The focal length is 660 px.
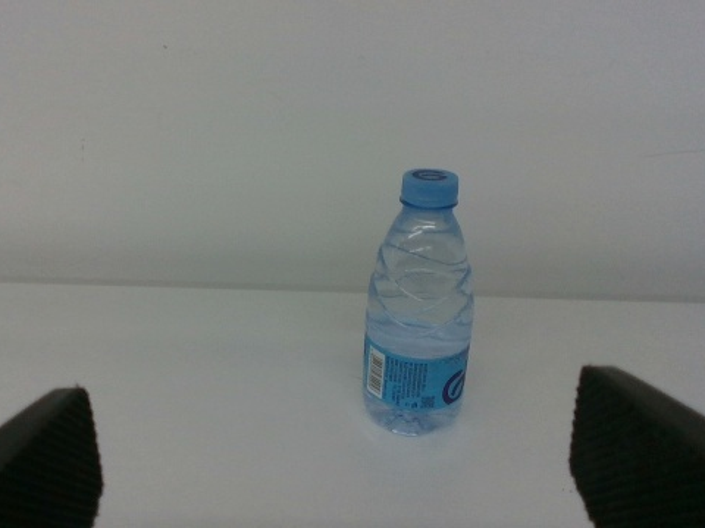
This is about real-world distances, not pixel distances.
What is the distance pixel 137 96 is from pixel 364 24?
211mm

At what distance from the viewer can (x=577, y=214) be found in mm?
649

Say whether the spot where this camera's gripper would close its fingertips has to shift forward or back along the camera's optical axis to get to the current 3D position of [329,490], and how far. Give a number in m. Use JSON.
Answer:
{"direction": "forward", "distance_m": 0.271}

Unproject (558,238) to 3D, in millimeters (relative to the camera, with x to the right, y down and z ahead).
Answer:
(198, -25, 659)

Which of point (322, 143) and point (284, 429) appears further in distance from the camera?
point (322, 143)

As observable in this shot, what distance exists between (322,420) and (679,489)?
0.371 m

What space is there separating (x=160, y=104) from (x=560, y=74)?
0.352 m

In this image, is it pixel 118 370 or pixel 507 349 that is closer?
pixel 118 370

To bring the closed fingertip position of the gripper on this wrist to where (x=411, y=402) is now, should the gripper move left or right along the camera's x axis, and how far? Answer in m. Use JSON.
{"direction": "right", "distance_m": 0.036}

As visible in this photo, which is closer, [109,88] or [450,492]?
[450,492]

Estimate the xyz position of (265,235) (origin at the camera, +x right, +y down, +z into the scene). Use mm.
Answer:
(-86, -28, 647)

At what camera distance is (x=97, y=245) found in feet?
2.113

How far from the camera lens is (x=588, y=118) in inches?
24.01

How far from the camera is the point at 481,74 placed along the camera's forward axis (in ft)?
1.932

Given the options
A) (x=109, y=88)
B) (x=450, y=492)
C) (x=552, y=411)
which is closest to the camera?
(x=450, y=492)

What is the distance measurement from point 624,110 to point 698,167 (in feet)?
0.304

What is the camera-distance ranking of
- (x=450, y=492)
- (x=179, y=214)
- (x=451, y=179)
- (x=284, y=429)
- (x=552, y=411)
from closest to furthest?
1. (x=451, y=179)
2. (x=450, y=492)
3. (x=284, y=429)
4. (x=552, y=411)
5. (x=179, y=214)

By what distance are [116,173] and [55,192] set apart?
6.5 centimetres

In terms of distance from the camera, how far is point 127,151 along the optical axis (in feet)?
1.991

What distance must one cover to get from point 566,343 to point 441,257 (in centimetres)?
22.9

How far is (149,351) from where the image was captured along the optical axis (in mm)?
512

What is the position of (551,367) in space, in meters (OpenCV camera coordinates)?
(0.150, 0.079, 0.518)

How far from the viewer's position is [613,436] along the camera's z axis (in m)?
0.107

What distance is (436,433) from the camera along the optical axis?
44.2 centimetres

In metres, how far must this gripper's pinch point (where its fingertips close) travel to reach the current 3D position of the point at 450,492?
0.300

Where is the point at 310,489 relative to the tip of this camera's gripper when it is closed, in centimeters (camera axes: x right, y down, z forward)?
(-2.3, 10.0, 27.1)

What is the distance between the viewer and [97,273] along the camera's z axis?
25.82 inches
